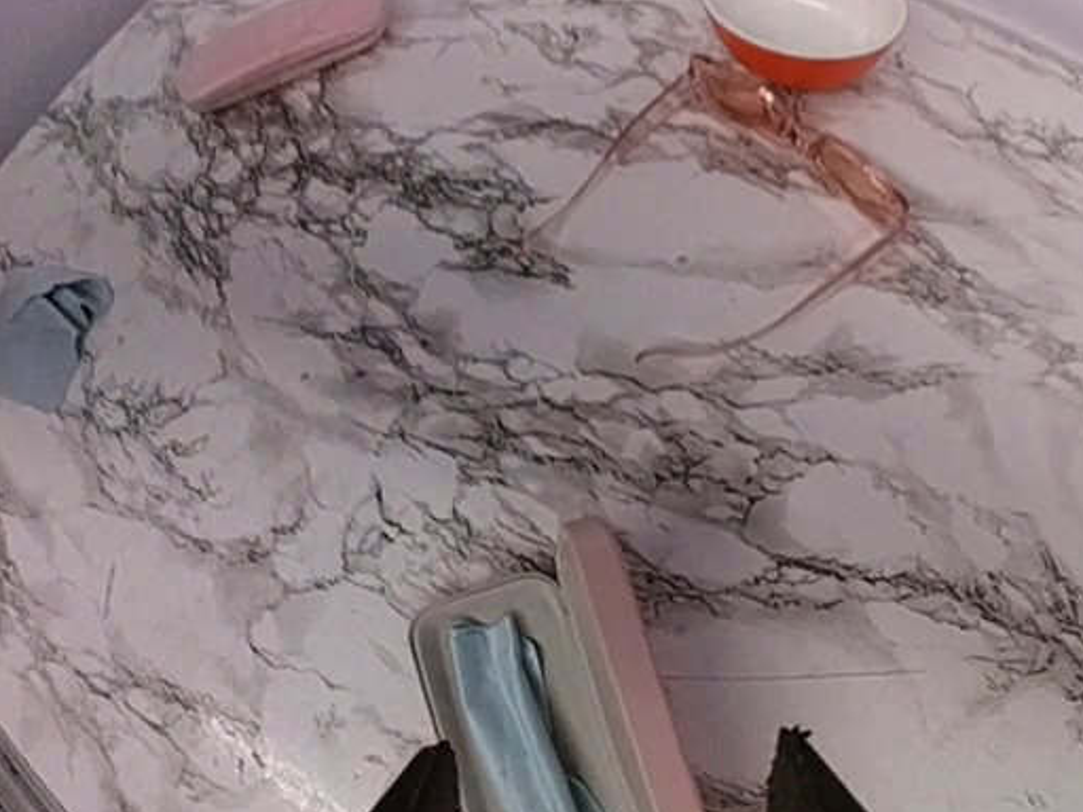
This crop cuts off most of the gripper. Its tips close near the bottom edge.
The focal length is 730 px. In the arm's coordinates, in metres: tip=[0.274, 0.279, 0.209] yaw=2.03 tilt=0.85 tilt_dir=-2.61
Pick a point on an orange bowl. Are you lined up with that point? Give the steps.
Orange bowl: pixel (802, 13)
Going straight down, the gripper lands at: (641, 738)
Offset right in the picture ~ 0.110 m
Offset up in the picture ~ 0.383 m
Picture right, in the arm's axes = (cos(yaw), sin(yaw)) = (cos(2.03), sin(2.03)) = (-0.443, 0.896)
Picture up, in the arm's axes = (-sin(yaw), cos(yaw)) = (-0.896, -0.443)
Move = offset right * picture right + offset up * picture up = 0.110 * (-0.443, 0.896) + 0.383 * (-0.896, -0.443) = (-0.392, -0.071) m
Target = tip + move = (0.274, 0.279) + (-0.392, -0.071) = (-0.118, 0.208) m
Distance to move = sqrt((-0.392)**2 + (-0.071)**2) = 0.398 m
Lined up (within 0.02 m)? 0.398 >= 0.02, so no
